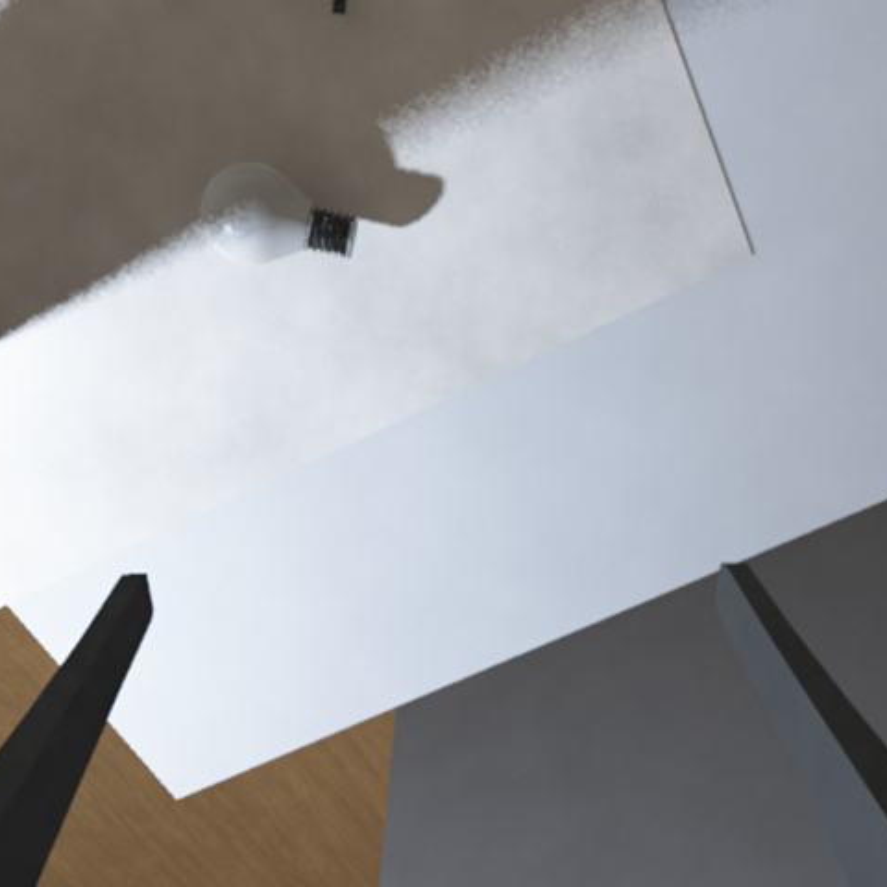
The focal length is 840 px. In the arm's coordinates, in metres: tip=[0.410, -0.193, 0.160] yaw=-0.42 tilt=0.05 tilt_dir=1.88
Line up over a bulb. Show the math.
Bulb: pixel (268, 217)
Going straight down, the gripper lands at: (445, 285)
Error right in the picture ≈ -0.061 m
Error up in the picture ≈ 0.032 m
Picture right, in the arm's axes = (cos(yaw), sin(yaw)) = (cos(-0.42), sin(-0.42)) = (0.913, -0.408)
Picture up, in the arm's axes = (-sin(yaw), cos(yaw)) = (0.408, 0.913)
Move = error right × picture right + error up × picture up = -0.061 × (0.913, -0.408) + 0.032 × (0.408, 0.913) = (-0.043, 0.054) m
Target = tip + move = (0.410, -0.193) + (-0.043, 0.054) = (0.367, -0.139) m
Distance to move = √((-0.043)² + 0.054²) = 0.069 m
Already lined up (within 0.02 m)? 0.069 ≥ 0.02, so no
